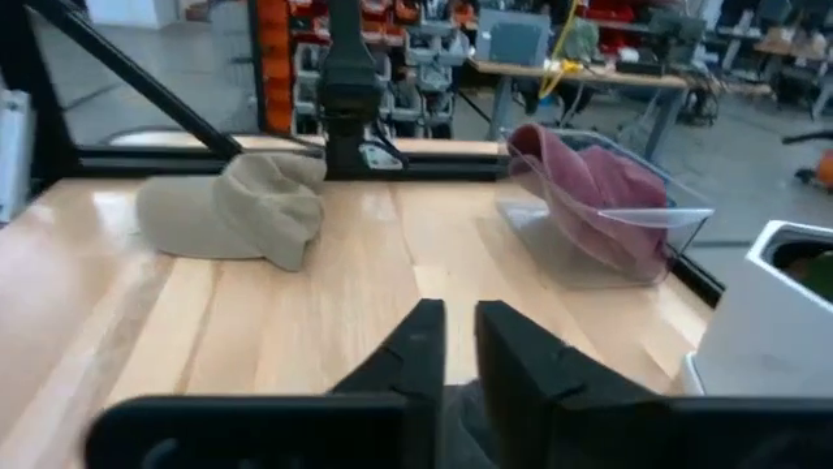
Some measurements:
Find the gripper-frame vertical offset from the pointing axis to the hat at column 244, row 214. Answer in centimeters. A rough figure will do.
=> 7 centimeters down
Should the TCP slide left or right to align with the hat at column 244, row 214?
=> Left
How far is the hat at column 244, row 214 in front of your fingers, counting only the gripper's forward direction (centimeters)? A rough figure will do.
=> Approximately 30 centimeters
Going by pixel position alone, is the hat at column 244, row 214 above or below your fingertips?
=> Above
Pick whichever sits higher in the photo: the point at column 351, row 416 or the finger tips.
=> The finger tips
